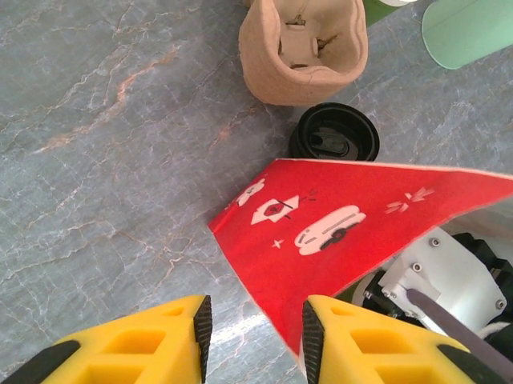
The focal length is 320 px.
Right or left: which way to slide the gripper toward the black round lid?
[A] left [B] right
B
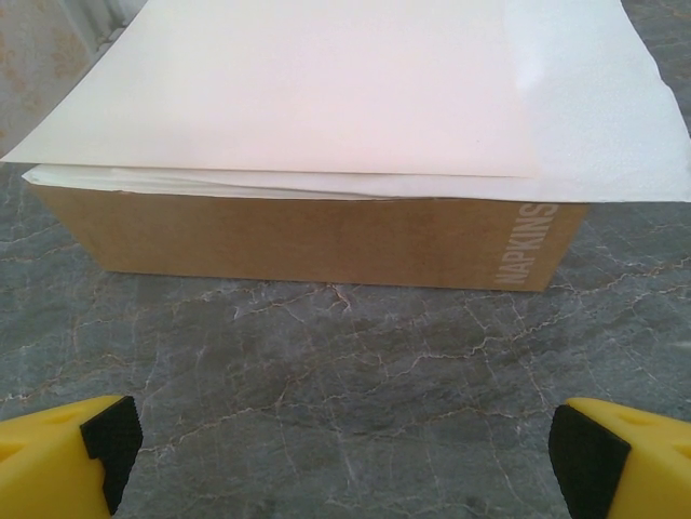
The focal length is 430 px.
Right or left: which way to slide the gripper toward the napkin box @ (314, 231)?
[A] right [B] left
B
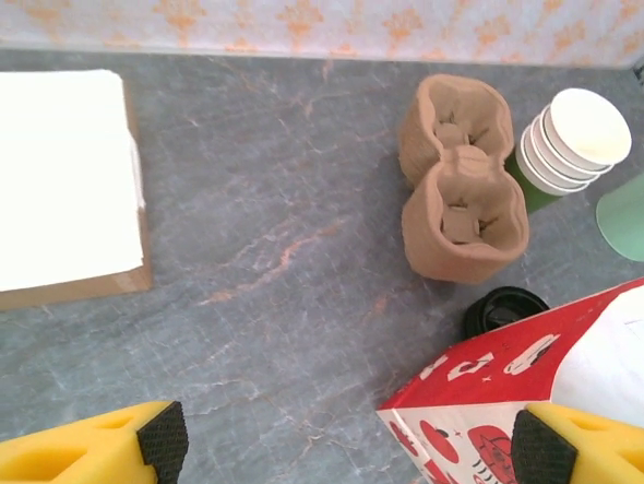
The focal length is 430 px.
Right or left: which way to slide the gripper toward the napkin box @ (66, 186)?
[A] left [B] right
A
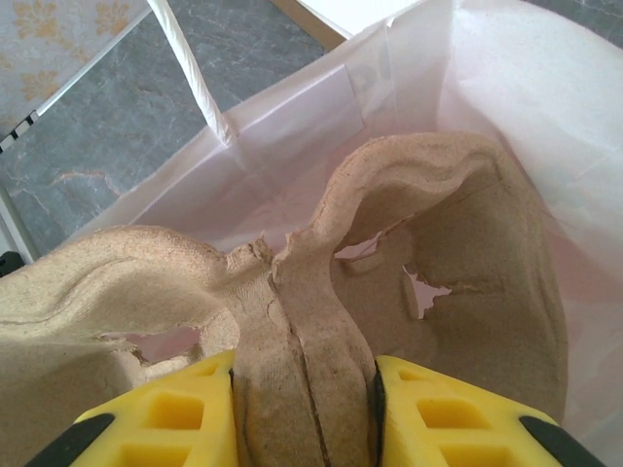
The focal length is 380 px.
Right or left: which way to slide the gripper toward the brown cardboard cup tray @ (428, 244)?
[A] right [B] left
A
